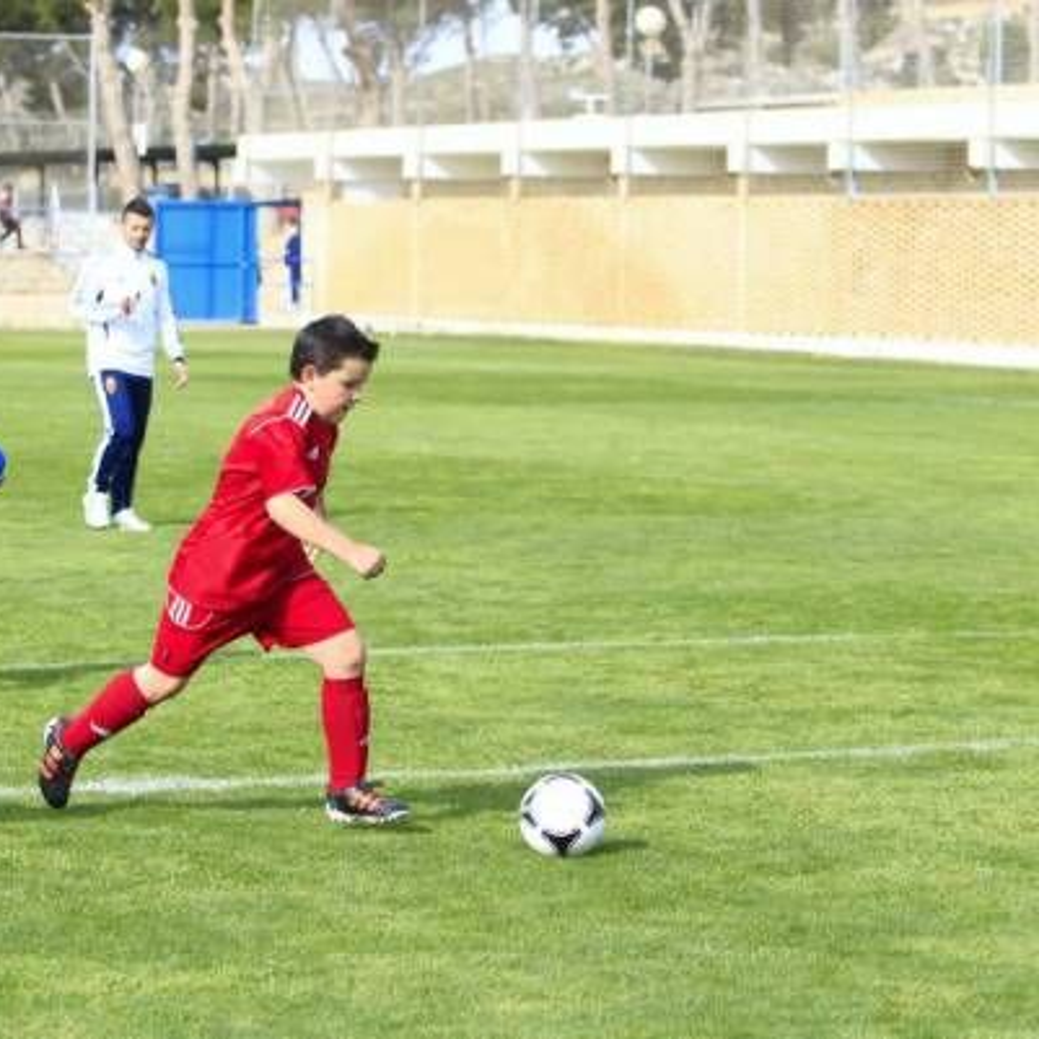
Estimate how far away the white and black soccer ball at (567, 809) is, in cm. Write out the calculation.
Edge pixels: (517, 815), (606, 815)
Physical span: about 25.5 cm
Apparent span = 606 - 517 = 89 px
Focal length: about 3130 px
Depth = focal length * physical span / apparent span = 3130 * 25.5 / 89 = 896.8 cm
